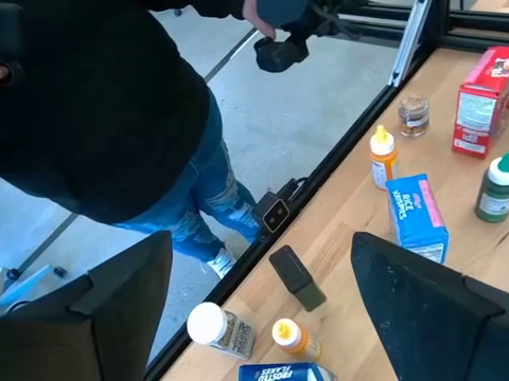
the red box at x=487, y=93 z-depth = 38.2 centimeters
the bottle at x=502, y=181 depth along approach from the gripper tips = 24.1 centimeters
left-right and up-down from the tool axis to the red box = right: 27.4 centimeters; up: 2.1 centimeters
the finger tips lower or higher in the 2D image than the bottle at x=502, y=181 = lower
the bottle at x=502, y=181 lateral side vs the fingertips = right
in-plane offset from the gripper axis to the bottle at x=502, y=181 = right: 27.0 centimeters; down: 6.2 centimeters
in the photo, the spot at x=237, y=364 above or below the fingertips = below
